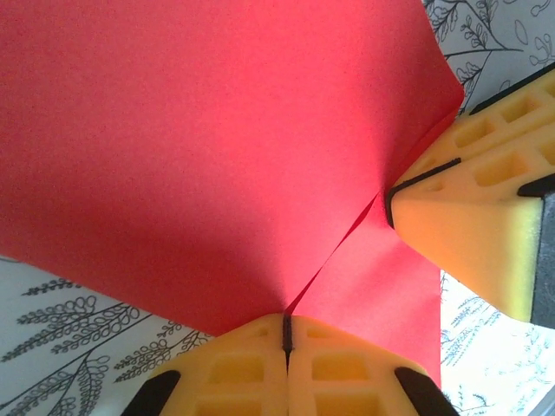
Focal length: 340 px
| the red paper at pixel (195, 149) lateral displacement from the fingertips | left by 2 cm |
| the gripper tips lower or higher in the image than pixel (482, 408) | higher |
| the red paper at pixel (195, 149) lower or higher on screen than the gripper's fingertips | higher |
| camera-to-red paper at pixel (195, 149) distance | 7 cm |
